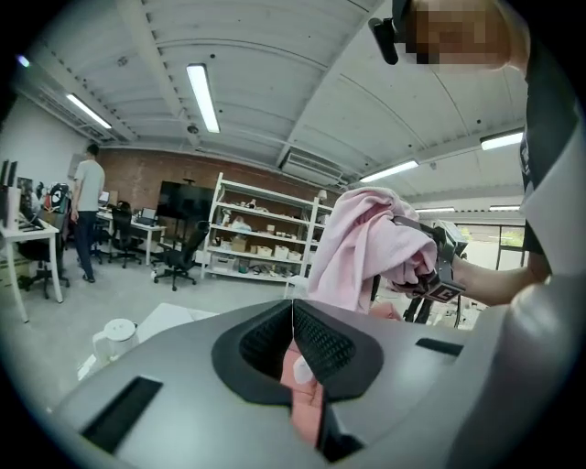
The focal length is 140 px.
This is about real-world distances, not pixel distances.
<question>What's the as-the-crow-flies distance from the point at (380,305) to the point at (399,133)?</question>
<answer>About 2.57 m apart.</answer>
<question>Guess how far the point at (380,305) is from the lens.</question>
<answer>It's 0.67 m away.</answer>
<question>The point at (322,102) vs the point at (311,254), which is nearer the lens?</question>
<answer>It's the point at (322,102).</answer>
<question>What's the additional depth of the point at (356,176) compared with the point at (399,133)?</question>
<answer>Looks like 1.79 m.</answer>
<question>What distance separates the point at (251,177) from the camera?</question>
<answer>Looks like 3.42 m.</answer>
